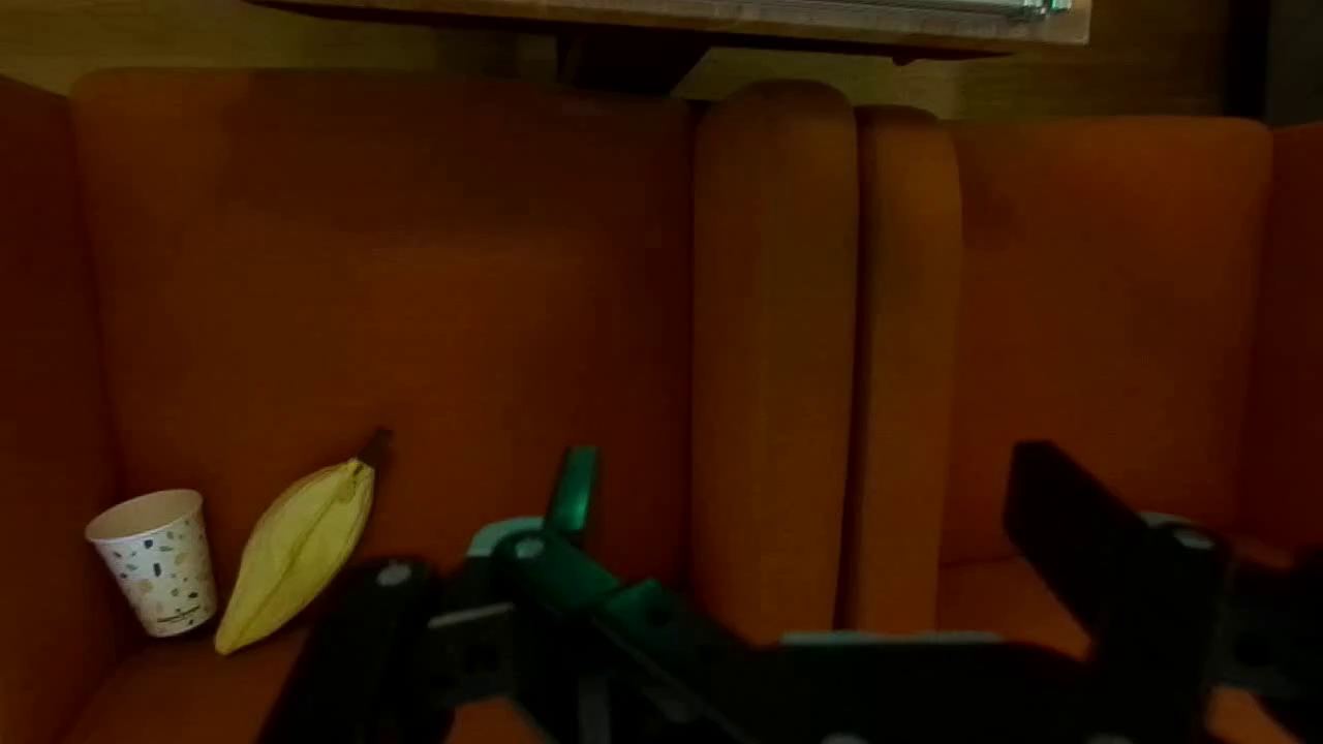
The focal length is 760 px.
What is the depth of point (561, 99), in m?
0.746
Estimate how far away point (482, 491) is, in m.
0.792
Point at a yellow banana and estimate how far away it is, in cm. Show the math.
Location: (310, 525)
Edge pixels: (266, 512), (338, 570)
Span in the image = sqrt((338 - 266)**2 + (570 - 512)**2) = 92 px
Real span ~ 8.8 cm
Distance from the camera = focal length * real span / span in the image = 760 * 8.8 / 92 = 72.7 cm
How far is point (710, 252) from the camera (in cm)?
74.3
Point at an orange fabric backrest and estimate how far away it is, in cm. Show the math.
Location: (393, 246)
Edge pixels: (103, 328), (689, 328)
Span in the image = 689 - 103 = 586 px
Real span ~ 55.7 cm
Distance from the camera = focal length * real span / span in the image = 760 * 55.7 / 586 = 72.2 cm
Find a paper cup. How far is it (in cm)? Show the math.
Location: (149, 533)
Edge pixels: (140, 496), (160, 637)
Span in the image = sqrt((160 - 140)**2 + (637 - 496)**2) = 142 px
Real span ~ 13.2 cm
Distance from the camera = focal length * real span / span in the image = 760 * 13.2 / 142 = 70.6 cm
